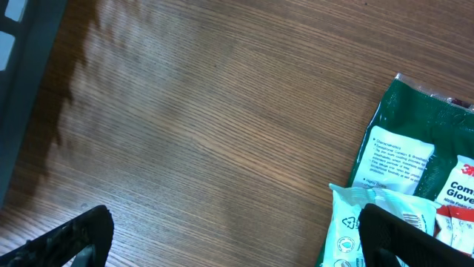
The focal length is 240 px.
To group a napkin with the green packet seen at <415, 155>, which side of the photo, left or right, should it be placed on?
right
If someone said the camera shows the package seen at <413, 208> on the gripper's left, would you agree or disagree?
disagree
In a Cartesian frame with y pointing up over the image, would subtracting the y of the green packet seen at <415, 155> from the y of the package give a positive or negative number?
negative
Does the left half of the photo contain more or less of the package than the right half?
less
